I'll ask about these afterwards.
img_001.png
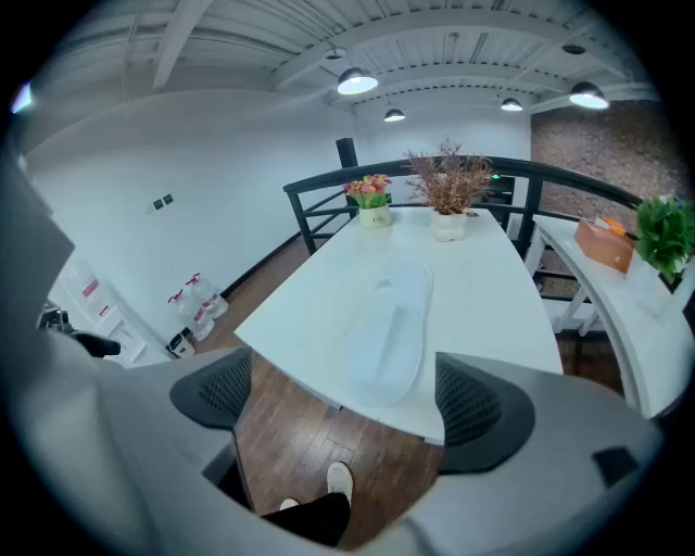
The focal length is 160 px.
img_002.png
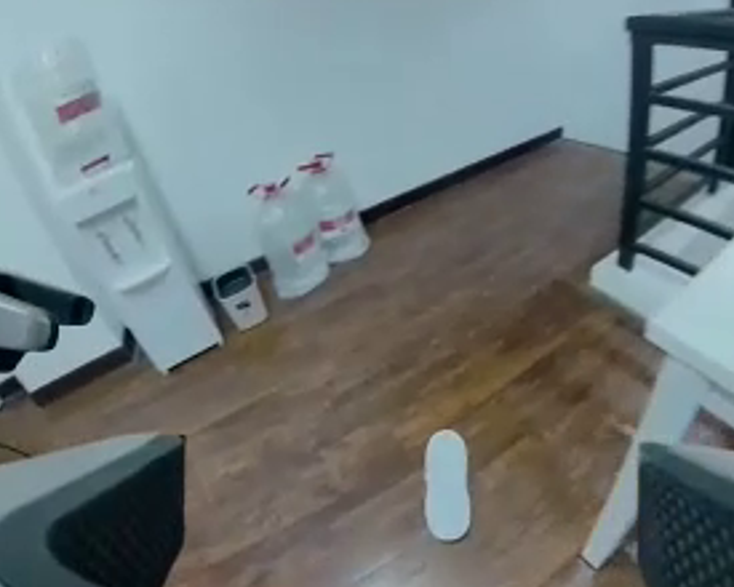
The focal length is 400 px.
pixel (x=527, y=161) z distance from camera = 265 cm
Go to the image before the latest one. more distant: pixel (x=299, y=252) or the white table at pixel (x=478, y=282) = pixel (x=299, y=252)
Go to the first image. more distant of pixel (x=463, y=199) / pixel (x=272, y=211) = pixel (x=272, y=211)
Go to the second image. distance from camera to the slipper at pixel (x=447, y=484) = 108 cm
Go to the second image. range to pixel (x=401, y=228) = 230 cm
